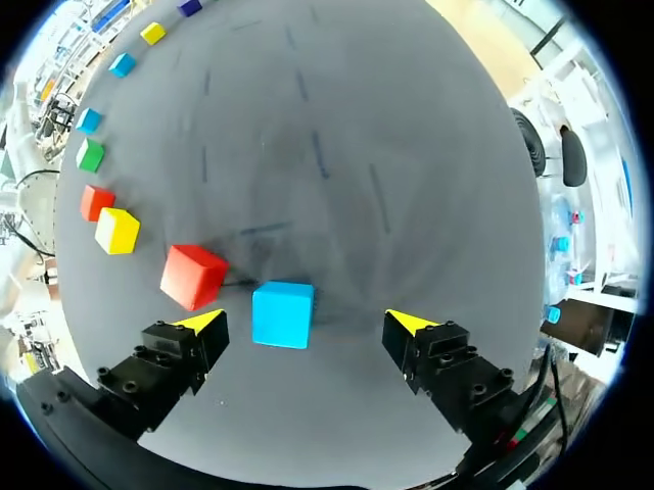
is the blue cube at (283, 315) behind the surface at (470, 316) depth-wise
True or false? False
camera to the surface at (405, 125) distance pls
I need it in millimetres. 131 mm.
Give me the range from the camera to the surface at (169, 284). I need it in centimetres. Looks like 10.9 cm.
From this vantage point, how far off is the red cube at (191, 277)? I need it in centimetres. Maybe 10.8 cm.
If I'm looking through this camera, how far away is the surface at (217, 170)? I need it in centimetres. Close to 14.0 cm.
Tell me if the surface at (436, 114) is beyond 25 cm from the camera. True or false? False
